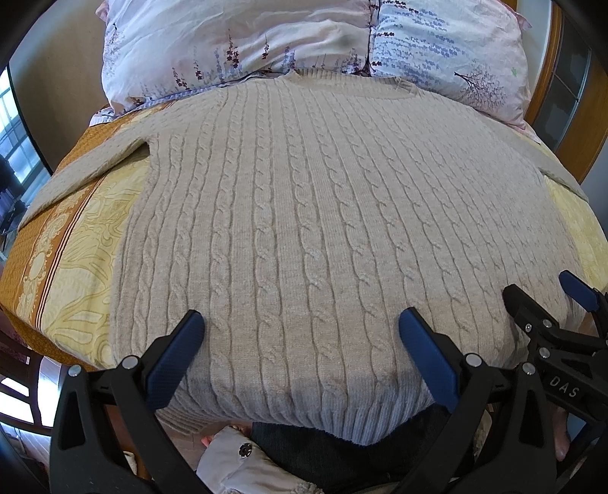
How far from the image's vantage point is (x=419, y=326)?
0.09 meters

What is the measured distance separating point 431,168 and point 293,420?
8.42 inches

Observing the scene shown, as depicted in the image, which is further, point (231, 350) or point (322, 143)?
point (322, 143)

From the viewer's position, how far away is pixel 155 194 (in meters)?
0.16

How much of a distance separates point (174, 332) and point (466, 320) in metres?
0.15

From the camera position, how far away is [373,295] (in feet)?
0.38

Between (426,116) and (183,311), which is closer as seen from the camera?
(183,311)

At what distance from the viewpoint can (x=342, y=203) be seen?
15.0cm

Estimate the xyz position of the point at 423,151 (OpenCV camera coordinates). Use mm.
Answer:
(117, -93, 191)

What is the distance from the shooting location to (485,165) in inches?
7.49

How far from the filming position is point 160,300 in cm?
11.1

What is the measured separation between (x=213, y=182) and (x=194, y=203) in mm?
23

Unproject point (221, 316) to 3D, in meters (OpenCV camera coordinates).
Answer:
(-0.041, 0.035, 0.110)

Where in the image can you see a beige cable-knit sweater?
(311, 228)

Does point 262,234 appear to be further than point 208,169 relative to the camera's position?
No

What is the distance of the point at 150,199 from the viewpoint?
0.15 m

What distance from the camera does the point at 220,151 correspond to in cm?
18.3

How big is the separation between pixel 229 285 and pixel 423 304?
0.344ft
